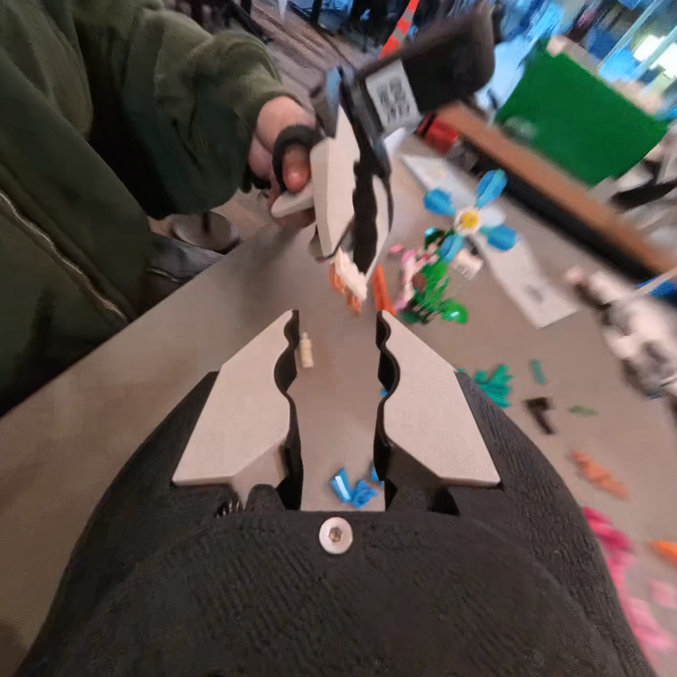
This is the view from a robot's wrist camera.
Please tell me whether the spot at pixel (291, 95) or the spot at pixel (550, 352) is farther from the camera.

The spot at pixel (550, 352).

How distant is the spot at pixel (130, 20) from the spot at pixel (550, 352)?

21.0 inches.

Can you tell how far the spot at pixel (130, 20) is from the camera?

8.5 inches.

